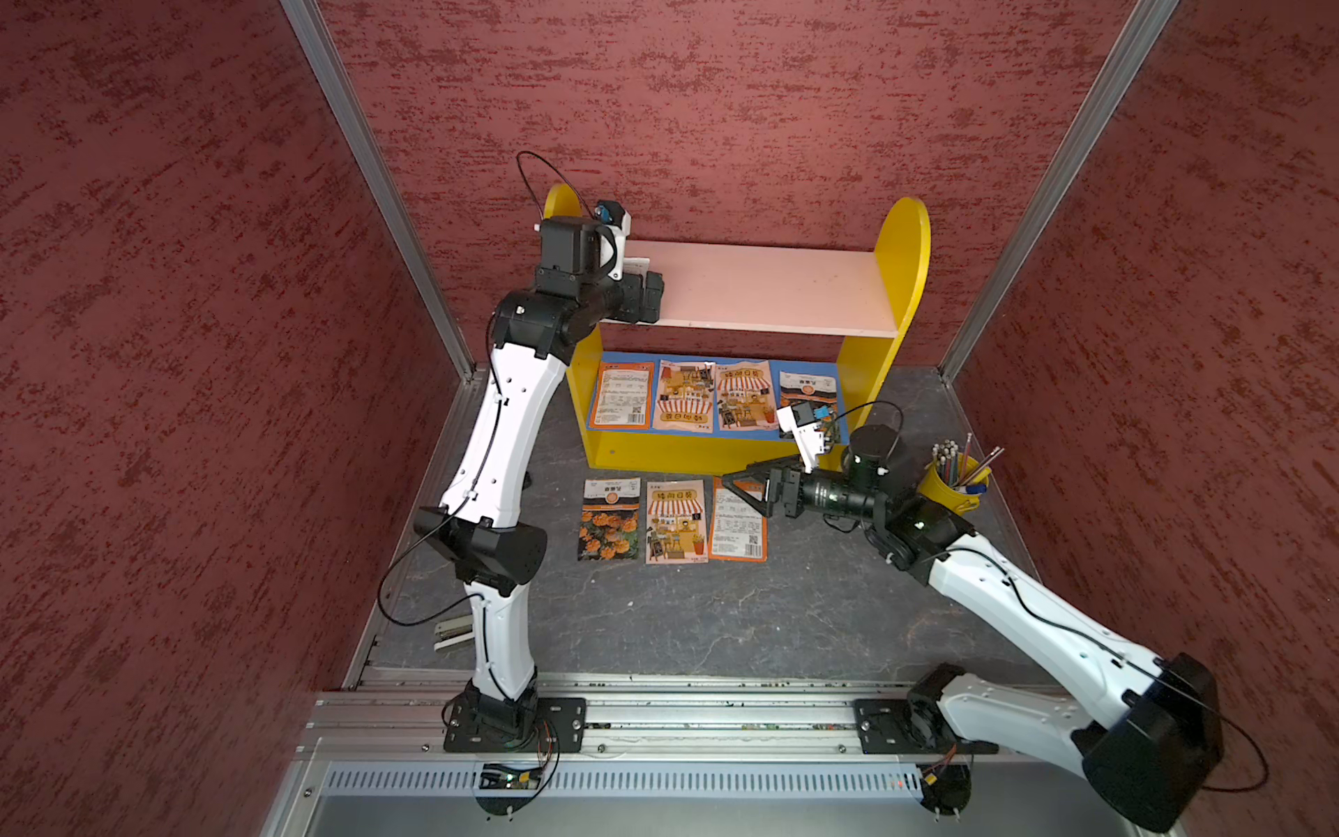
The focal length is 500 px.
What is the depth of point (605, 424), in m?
0.940
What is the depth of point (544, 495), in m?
1.010
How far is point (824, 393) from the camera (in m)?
0.995
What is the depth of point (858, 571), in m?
0.913
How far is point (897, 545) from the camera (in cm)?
55.5
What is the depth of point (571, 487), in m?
1.018
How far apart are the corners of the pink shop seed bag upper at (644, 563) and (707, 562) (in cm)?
11.5
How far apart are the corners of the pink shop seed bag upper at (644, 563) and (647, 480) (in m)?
0.169
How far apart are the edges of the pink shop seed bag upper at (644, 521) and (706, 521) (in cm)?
11.8
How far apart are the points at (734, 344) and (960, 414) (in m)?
0.573
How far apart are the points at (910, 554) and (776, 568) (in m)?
0.399
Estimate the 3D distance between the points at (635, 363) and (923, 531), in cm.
64.6
